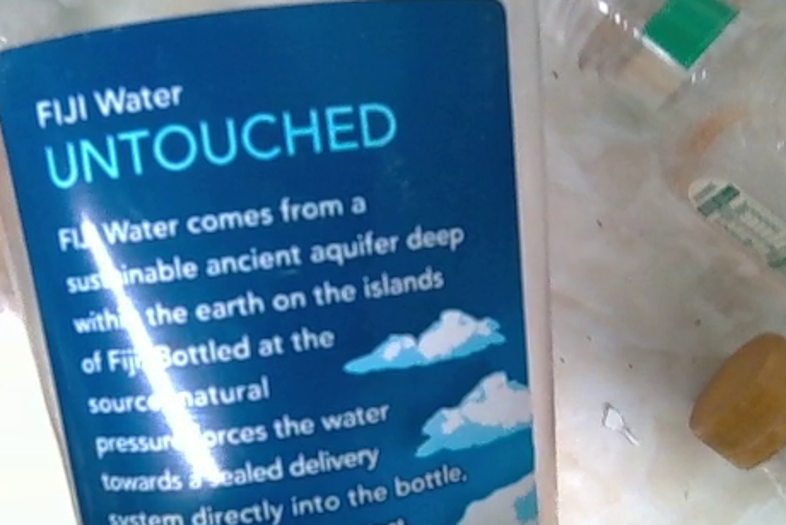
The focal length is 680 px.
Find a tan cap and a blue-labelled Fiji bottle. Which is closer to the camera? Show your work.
Tan cap: pixel (761, 399), depth ≈ 18.6 cm
Blue-labelled Fiji bottle: pixel (282, 322), depth ≈ 5.0 cm
Compare the depths: 5.0 < 18.6
Closer: blue-labelled Fiji bottle
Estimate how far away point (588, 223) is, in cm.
24.1
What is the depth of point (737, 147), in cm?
23.7
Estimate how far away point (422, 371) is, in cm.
5.3
